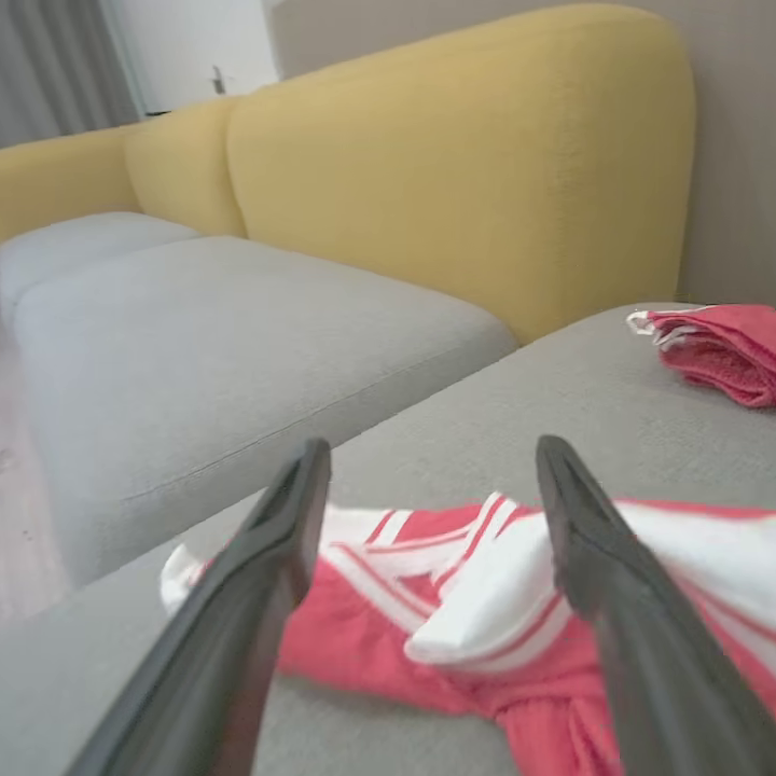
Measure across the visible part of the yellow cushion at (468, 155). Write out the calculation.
Actual size ≈ 43.5 cm
Endpoints: (437, 38), (517, 336)
Apparent size = √((517 - 437)² + (336 - 38)²) = 309 px
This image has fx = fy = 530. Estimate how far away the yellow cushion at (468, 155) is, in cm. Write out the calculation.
Depth = focal length · actual size / apparent size = 530 · 43.5 / 309 = 74.6 cm
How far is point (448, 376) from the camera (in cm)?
61.6
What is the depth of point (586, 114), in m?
0.590
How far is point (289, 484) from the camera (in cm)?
9.2
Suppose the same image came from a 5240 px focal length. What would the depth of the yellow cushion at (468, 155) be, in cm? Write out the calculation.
Depth = focal length · actual size / apparent size = 5240 · 43.5 / 309 = 737.7 cm
